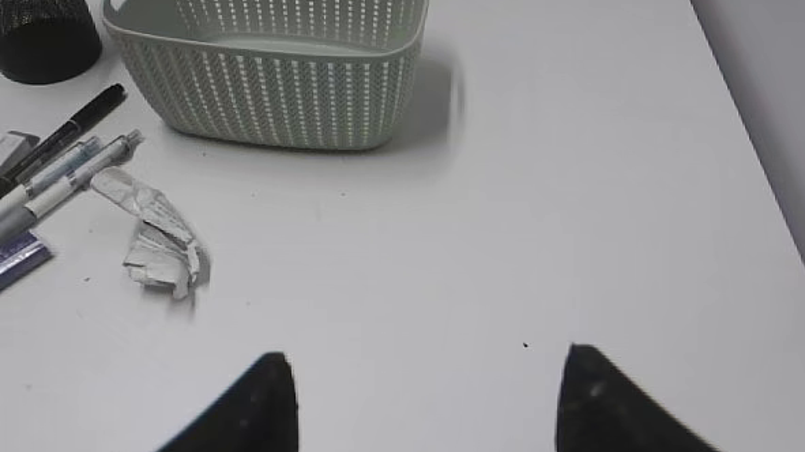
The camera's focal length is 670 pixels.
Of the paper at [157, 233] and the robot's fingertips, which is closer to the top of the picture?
the paper at [157, 233]
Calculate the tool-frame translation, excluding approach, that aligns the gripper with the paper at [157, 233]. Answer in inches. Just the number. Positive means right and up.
(-6.5, -3.3)
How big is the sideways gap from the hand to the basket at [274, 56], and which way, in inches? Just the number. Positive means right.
-3.5
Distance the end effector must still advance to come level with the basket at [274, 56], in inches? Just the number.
12.7
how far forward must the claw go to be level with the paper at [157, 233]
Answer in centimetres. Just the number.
29.2
